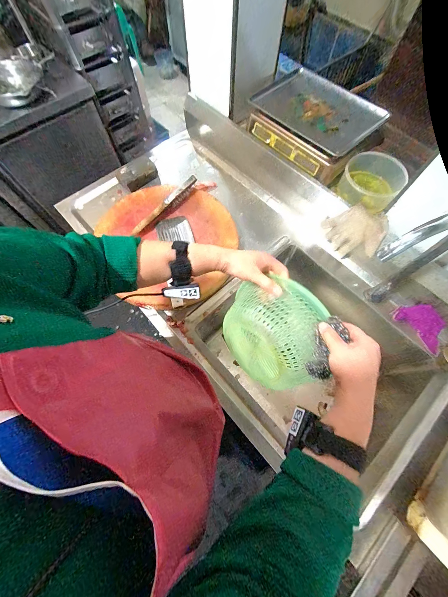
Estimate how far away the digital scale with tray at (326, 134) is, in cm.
71.7
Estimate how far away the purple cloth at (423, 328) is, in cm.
62.2
